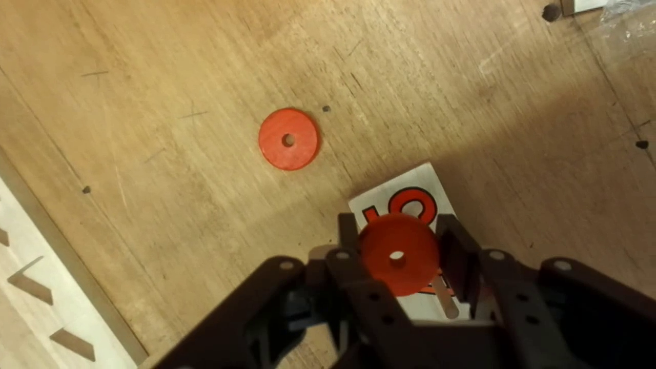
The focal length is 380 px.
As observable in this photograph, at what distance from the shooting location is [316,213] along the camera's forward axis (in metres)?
0.238

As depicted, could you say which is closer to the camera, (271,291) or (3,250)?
(271,291)

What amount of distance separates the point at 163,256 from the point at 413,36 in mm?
212

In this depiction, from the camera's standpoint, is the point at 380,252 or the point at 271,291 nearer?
the point at 271,291

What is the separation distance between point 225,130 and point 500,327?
7.56 inches

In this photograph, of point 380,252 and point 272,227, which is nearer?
point 380,252

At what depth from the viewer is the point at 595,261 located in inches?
8.86

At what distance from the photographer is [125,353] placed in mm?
256

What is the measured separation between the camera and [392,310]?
91mm

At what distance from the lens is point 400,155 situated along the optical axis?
226mm

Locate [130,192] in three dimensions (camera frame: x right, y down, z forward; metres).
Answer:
(-0.131, 0.004, 0.249)

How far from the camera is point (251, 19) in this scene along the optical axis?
222 mm

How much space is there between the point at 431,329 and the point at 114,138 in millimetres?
233

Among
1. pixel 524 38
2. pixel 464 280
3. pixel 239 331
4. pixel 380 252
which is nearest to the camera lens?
pixel 239 331

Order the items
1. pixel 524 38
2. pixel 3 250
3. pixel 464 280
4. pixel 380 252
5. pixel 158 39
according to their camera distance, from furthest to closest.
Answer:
pixel 3 250
pixel 158 39
pixel 524 38
pixel 380 252
pixel 464 280

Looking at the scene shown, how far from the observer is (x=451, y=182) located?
0.226 m

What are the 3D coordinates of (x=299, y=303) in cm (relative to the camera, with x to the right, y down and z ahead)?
(-0.9, 3.6, 11.5)

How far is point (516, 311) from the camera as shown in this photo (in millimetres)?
91

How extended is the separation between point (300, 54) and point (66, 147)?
16.7 cm

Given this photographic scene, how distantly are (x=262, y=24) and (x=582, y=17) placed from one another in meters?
0.178

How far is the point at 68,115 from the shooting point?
0.802ft

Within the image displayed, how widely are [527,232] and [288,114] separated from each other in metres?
0.159

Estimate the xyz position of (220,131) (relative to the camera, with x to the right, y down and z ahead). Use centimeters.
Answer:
(-6.8, -3.5, 23.5)
